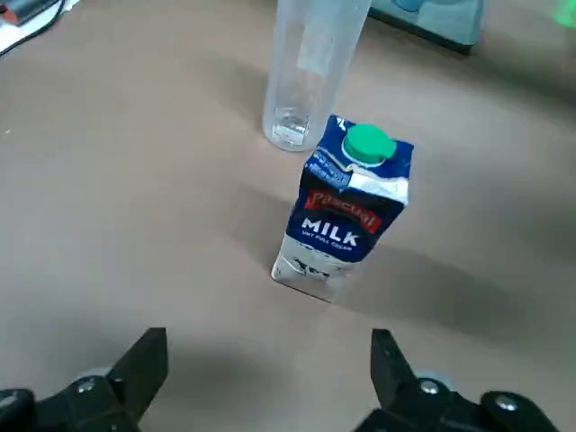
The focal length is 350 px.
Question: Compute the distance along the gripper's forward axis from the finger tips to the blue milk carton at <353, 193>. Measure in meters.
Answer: 0.076 meters

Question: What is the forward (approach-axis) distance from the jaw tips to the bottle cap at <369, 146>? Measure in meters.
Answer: 0.096 meters

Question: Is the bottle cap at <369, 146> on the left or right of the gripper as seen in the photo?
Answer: right

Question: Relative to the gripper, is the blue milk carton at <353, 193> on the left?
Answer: nope

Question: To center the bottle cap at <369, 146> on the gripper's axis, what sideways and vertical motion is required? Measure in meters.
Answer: 0.061 meters to the right, then 0.090 meters up

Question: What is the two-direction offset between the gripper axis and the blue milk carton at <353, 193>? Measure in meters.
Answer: 0.048 meters to the right, then 0.059 meters up

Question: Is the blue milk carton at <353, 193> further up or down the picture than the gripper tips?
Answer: up

